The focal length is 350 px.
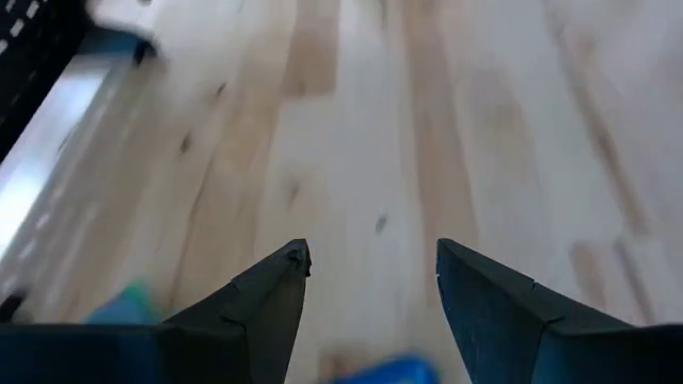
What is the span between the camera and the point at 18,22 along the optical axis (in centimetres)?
27.5

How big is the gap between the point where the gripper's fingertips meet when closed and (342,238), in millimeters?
95

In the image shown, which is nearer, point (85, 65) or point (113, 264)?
point (113, 264)

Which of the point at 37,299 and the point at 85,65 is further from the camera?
the point at 85,65

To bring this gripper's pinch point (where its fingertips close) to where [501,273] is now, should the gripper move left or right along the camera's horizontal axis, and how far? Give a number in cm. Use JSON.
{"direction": "right", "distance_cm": 2.6}

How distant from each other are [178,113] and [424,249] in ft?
0.74

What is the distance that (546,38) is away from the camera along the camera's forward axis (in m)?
0.26

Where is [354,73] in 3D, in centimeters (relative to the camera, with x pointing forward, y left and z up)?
(27.6, -0.9, 9.7)

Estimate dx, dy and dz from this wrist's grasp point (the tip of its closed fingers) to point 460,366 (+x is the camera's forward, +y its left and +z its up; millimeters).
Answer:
(52, -45, -62)

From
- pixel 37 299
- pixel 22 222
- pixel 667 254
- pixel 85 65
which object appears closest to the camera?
pixel 667 254

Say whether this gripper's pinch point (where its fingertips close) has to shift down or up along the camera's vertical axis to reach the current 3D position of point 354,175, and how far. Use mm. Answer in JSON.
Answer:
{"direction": "up", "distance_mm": 32}

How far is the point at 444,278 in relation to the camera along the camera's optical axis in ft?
0.32

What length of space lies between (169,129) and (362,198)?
172 mm

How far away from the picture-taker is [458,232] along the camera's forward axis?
19.5 cm

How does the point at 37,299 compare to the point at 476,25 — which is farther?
the point at 476,25

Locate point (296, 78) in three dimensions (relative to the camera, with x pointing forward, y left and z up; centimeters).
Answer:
(28.3, 3.9, 9.5)

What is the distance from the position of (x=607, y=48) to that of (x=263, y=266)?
0.30m

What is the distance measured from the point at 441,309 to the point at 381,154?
0.345 feet

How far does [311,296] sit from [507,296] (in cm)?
13.6

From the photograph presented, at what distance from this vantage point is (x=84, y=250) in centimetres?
22.7

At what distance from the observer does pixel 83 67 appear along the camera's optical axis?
0.34 m

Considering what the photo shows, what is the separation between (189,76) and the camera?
12.12 inches

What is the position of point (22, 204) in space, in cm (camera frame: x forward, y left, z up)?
(25.8, 24.2, -0.7)

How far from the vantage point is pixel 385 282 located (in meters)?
0.19

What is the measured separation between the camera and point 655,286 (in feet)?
0.55

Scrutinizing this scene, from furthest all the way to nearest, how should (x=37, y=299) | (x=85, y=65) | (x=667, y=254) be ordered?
1. (x=85, y=65)
2. (x=37, y=299)
3. (x=667, y=254)

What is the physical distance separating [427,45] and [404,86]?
0.05 metres
